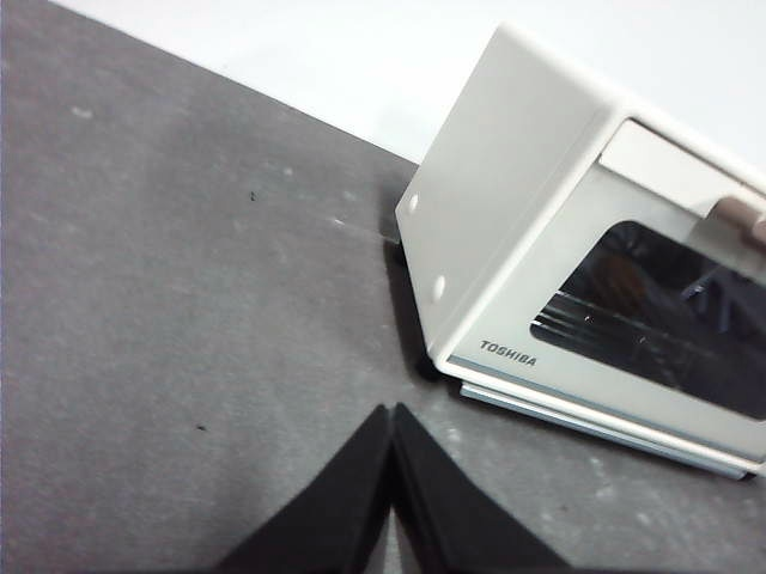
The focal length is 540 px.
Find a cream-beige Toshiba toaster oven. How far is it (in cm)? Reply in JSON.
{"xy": [583, 242], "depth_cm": 28.9}
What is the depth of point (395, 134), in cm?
73.6
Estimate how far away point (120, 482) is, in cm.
21.6
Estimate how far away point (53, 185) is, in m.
0.34
